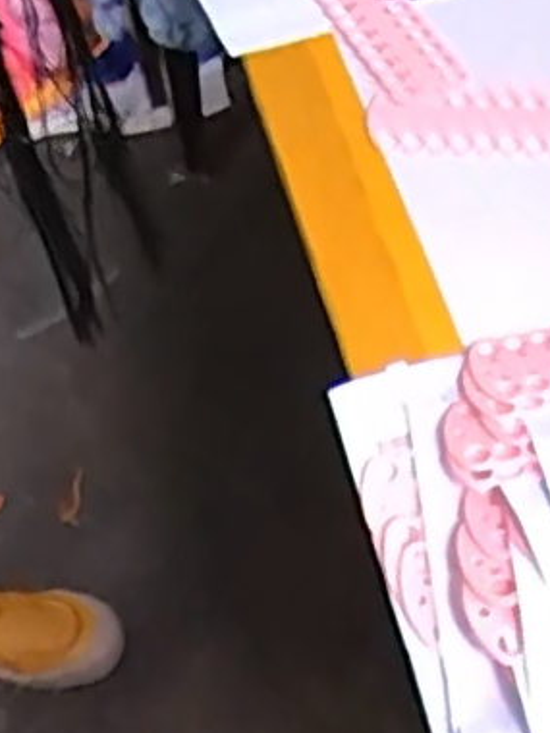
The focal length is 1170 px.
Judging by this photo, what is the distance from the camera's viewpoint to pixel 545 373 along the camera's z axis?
62.8cm

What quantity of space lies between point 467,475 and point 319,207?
0.691 ft

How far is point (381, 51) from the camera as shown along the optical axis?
0.808 metres

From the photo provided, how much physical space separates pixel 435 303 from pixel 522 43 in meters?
0.309

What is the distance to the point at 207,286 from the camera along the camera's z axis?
166.8 cm

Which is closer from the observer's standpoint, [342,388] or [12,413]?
[342,388]

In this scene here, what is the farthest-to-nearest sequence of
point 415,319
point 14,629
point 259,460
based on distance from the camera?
point 259,460 > point 14,629 > point 415,319

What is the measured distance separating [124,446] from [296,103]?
0.782 metres

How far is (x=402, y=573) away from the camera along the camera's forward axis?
0.581 metres

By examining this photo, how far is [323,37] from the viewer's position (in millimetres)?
804

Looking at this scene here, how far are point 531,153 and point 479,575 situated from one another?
0.997 ft

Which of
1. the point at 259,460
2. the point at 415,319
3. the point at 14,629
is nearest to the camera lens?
the point at 415,319

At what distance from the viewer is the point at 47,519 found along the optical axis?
139.6cm

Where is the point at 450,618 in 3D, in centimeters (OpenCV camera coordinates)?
(8.4, 12.0, 55.7)

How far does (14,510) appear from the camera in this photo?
4.592 ft

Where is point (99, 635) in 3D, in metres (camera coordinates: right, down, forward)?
(-0.179, 0.279, 1.252)

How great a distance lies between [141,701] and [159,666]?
0.040 m

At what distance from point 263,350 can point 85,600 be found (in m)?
0.401

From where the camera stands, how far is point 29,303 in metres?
1.707

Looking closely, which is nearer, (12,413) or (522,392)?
(522,392)

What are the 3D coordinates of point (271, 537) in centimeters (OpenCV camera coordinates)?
(-0.2, 20.0, 139.2)

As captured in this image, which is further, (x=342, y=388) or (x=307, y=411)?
(x=307, y=411)

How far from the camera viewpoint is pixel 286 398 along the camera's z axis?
1471mm
